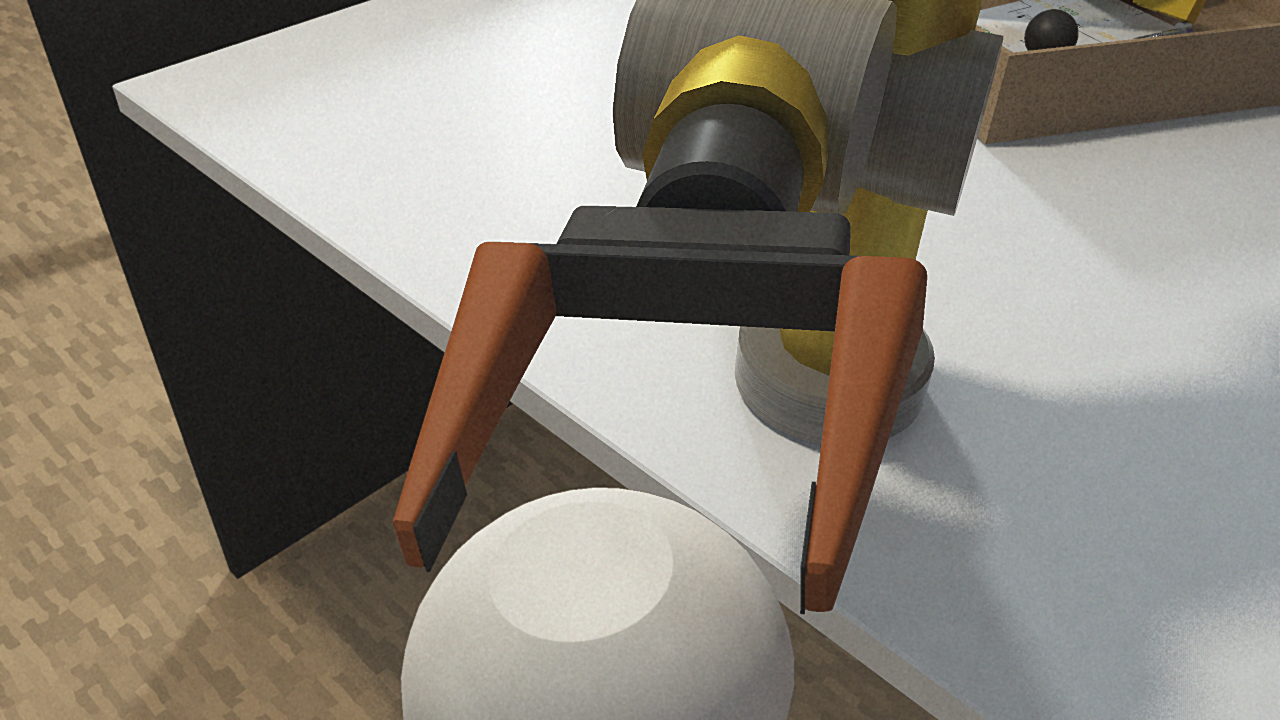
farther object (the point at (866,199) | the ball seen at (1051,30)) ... the ball seen at (1051,30)
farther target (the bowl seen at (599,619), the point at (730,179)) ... the point at (730,179)
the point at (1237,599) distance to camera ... 53 cm
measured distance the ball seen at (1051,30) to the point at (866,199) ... 47 cm
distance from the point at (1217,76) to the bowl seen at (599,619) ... 87 cm
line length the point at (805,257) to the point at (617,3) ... 81 cm
